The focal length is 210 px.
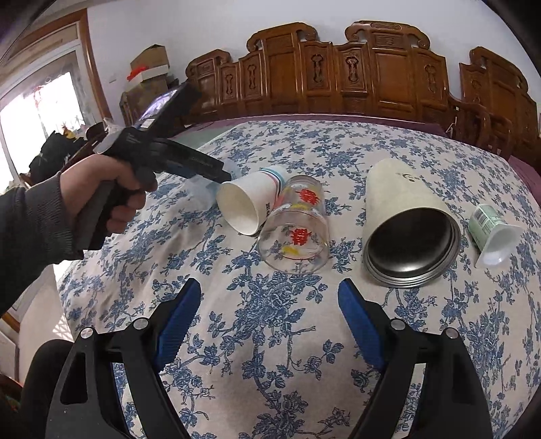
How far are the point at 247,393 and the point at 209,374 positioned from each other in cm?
3.8

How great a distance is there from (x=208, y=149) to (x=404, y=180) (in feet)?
1.758

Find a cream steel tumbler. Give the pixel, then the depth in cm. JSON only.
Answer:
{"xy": [406, 226], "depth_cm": 16.6}

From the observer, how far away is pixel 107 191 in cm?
15.8

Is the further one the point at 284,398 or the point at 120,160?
the point at 120,160

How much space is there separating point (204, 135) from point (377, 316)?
81.5cm

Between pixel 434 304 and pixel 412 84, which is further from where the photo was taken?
pixel 412 84

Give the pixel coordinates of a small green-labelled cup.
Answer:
(490, 230)

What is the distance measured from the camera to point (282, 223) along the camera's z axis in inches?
7.23

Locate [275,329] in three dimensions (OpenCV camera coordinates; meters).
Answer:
(0.006, 0.088, 0.165)

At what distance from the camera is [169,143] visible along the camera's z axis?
17.4cm

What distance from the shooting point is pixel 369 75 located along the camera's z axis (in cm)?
85.4

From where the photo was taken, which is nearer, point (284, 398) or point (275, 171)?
point (284, 398)

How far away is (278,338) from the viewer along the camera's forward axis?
158 millimetres

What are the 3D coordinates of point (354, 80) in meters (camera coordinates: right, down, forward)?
(0.498, -0.858, 0.915)

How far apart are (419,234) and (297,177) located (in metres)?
0.153

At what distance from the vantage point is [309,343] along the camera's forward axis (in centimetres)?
15.0

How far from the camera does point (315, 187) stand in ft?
0.738

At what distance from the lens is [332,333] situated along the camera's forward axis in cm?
15.2
